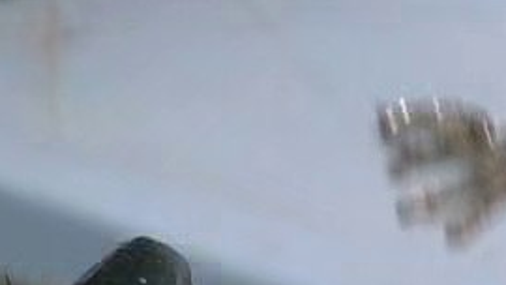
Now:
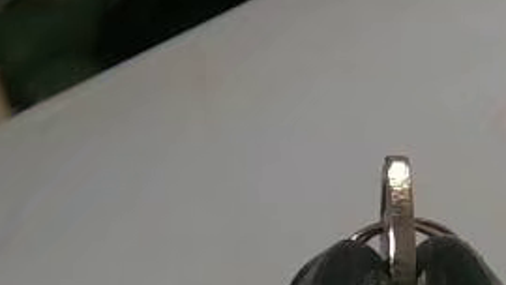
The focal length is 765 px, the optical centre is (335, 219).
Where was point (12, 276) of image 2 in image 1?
[307, 39]
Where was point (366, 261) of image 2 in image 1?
on the gripper
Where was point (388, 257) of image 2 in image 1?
on the gripper
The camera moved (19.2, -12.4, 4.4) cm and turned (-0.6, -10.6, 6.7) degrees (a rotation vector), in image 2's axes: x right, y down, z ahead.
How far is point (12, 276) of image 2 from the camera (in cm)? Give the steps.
Same point in image 1: (307, 39)
Lens distortion: small
Corrected for the turn = (307, 39) rotated by (0.6, 10.6, -6.7) degrees = (427, 25)
Parallax in x = 427 - 12 = 415 px
Pixels from centre = 427 - 335 = 92 px
Depth = (focal length * move right - pixels from centre * move ahead) / parallax = (765 * 19.2 - 92 * 4.4) / 415 = (14688 - 404.8) / 415 = 14283.2 / 415 = 34.4 cm
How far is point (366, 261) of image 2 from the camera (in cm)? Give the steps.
Same point in image 1: it moves with the camera, so can't triangulate
Depth ~ 8.4 cm
